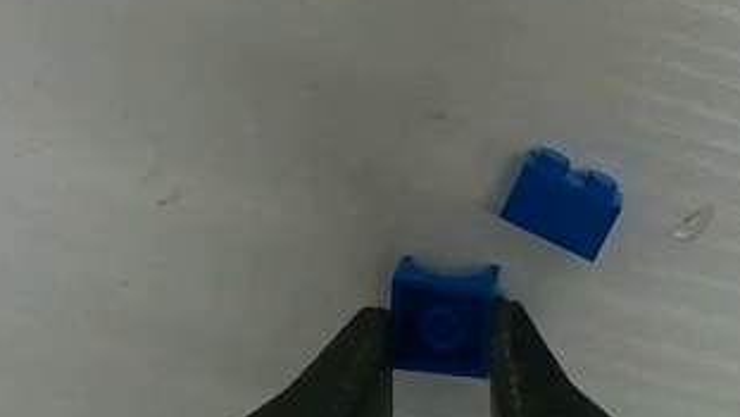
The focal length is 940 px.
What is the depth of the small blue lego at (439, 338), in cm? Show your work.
Actual size ≈ 1.6 cm
Endpoints: (436, 374), (446, 274)
Size in the image = sqrt((446 - 436)^2 + (374 - 274)^2) = 100 px
Depth = focal length * actual size / size in the image = 940 * 1.6 / 100 = 15.0 cm
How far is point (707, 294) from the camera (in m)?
0.147
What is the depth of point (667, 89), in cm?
13.9
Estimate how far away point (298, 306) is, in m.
0.158
